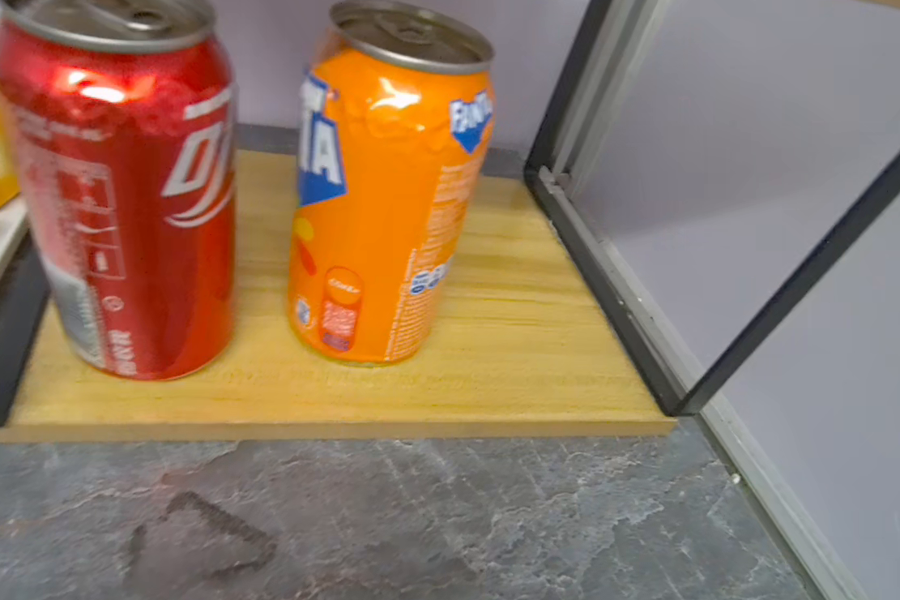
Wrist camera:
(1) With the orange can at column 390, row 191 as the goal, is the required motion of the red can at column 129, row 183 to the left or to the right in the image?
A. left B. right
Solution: B
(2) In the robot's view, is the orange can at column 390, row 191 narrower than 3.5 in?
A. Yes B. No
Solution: A
